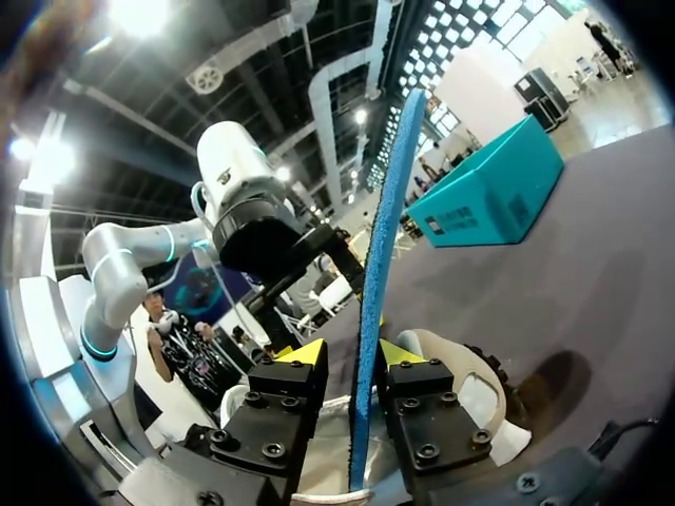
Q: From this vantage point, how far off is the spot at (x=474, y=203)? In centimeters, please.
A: It's roughly 33.6 centimeters from the lens.
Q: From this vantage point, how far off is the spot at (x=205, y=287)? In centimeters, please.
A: It's roughly 158.1 centimeters from the lens.
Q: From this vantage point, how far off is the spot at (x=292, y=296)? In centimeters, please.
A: It's roughly 327.0 centimeters from the lens.
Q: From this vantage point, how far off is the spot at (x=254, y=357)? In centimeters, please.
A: It's roughly 302.1 centimeters from the lens.
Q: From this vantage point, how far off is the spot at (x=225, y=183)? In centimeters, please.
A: It's roughly 22.2 centimeters from the lens.
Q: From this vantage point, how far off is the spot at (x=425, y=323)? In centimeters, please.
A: It's roughly 34.1 centimeters from the lens.
